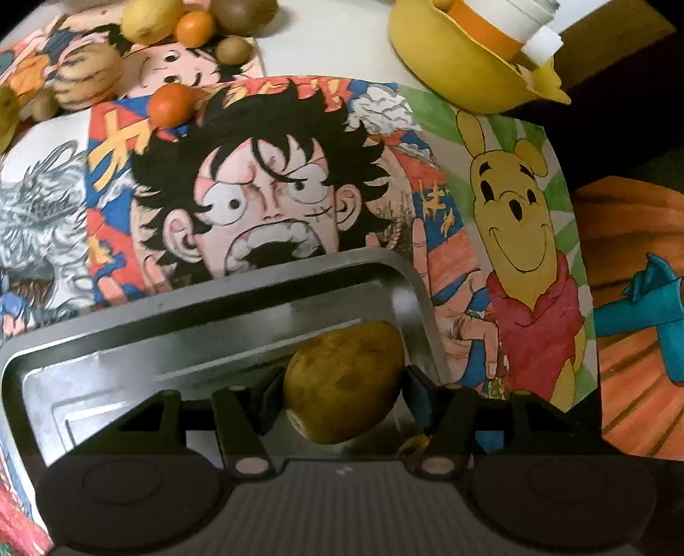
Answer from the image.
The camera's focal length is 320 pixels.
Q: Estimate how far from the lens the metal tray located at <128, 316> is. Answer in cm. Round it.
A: about 14cm
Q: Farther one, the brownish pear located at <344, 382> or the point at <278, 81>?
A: the point at <278, 81>
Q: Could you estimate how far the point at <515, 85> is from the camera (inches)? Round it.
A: about 8in
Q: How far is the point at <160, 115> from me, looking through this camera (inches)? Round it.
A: about 6in
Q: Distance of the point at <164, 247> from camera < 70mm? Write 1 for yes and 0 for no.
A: 0
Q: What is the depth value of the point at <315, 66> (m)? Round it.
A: about 0.23m
